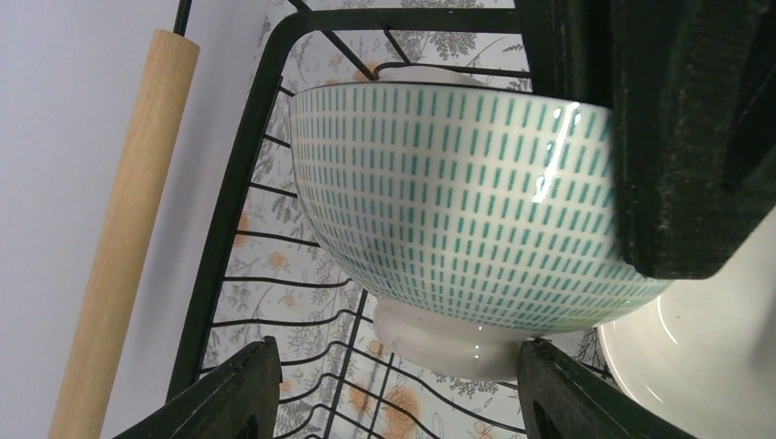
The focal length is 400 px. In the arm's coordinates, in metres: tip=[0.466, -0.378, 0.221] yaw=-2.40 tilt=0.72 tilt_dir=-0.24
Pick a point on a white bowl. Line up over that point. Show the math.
White bowl: pixel (691, 347)
Spot straight below the gripper: (397, 361)
Gap right in the image ≈ 0.086 m
Gap up in the image ≈ -0.020 m (measured parallel to the ground, though from here the point appears above the landing spot)
Image right, in the arm's axes = (cos(yaw), sin(yaw)) = (cos(-2.40), sin(-2.40)) = (-0.737, -0.675)
Image up, in the arm's axes = (-sin(yaw), cos(yaw)) = (0.675, -0.737)
Move = gap right · image right + gap up · image up = 0.086 · (-0.737, -0.675) + (-0.020) · (0.675, -0.737) = (-0.077, -0.043) m
Target = tip + move = (0.466, -0.378) + (-0.077, -0.043) = (0.389, -0.421) m
Distance to move = √((-0.077)² + (-0.043)²) = 0.088 m
Already lined up (within 0.02 m)? 0.088 ≥ 0.02, so no
